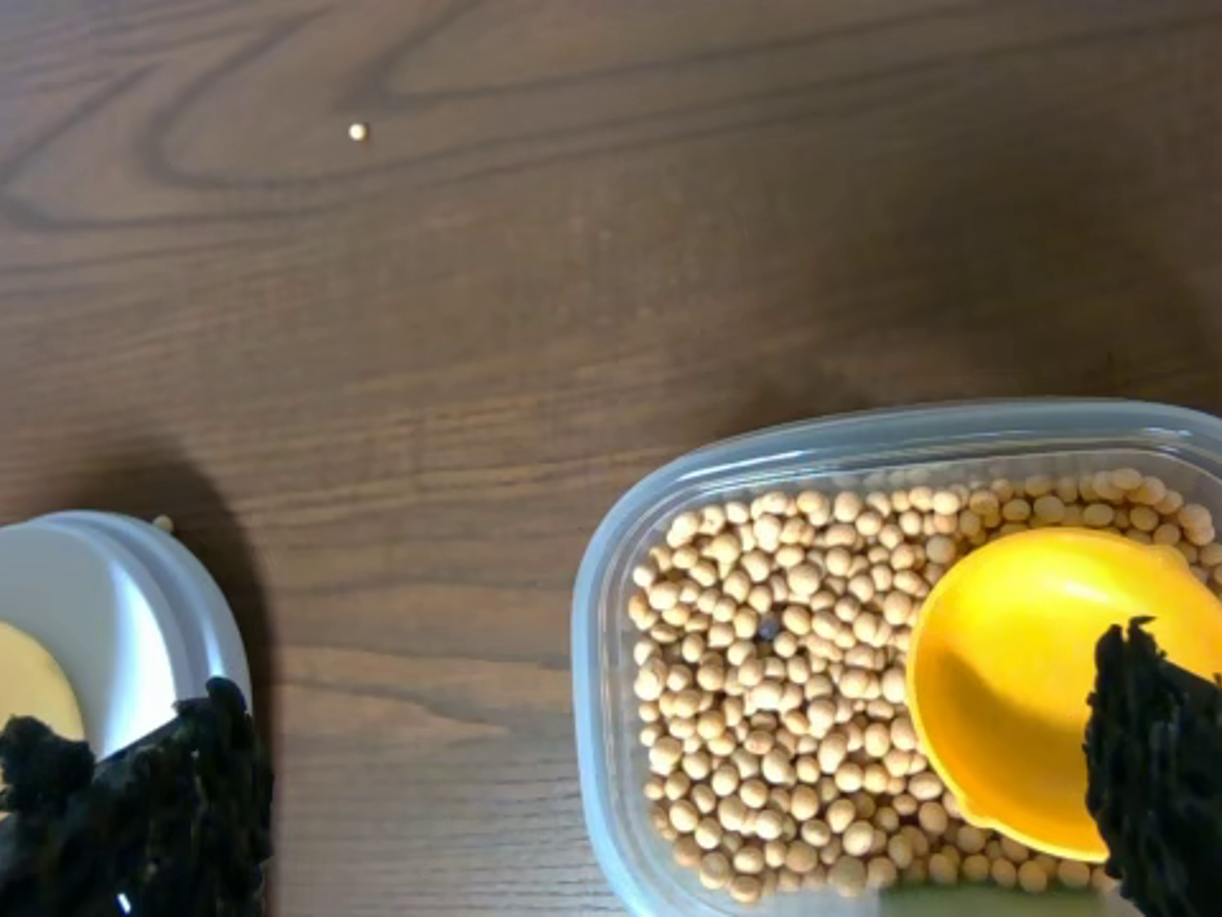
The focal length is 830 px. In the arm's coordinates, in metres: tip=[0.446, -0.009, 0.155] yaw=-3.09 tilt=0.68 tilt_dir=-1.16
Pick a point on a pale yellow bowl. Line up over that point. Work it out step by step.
Pale yellow bowl: at (1, 671)
Where the gripper would land: (777, 689)
Offset right in the image ≈ -0.230 m
Offset up in the image ≈ -0.001 m
Image right, in the arm's axes = (cos(yaw), sin(yaw)) = (cos(-3.09), sin(-3.09)) = (-0.999, -0.052)
Image up, in the arm's axes = (-sin(yaw), cos(yaw)) = (0.052, -0.999)
Move = offset right · image right + offset up · image up = -0.230 · (-0.999, -0.052) + (-0.001) · (0.052, -0.999) = (0.230, 0.013) m
Target = tip + move = (0.446, -0.009) + (0.230, 0.013) = (0.676, 0.004) m
Length of the move = √(0.230² + 0.013²) = 0.230 m
Lined up before the move (within 0.02 m)? 0.230 ≥ 0.02, so no
